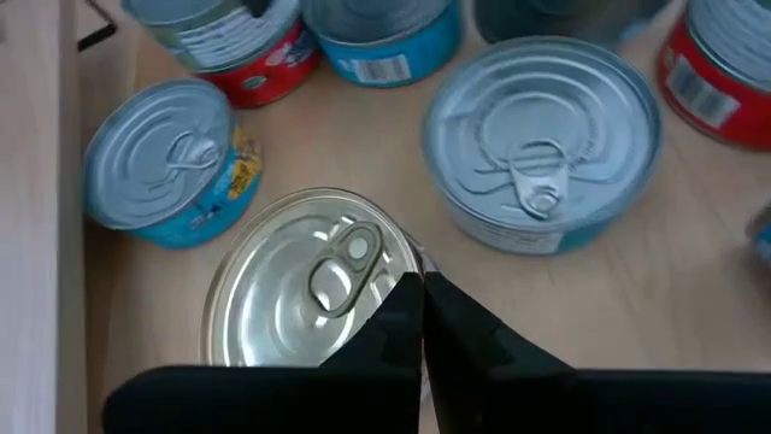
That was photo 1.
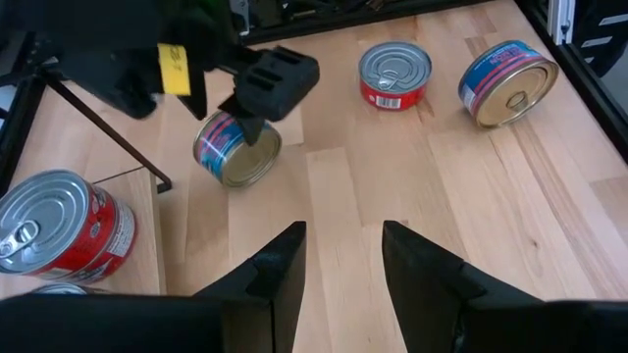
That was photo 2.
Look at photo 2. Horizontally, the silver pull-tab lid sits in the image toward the left.
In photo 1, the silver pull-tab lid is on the right.
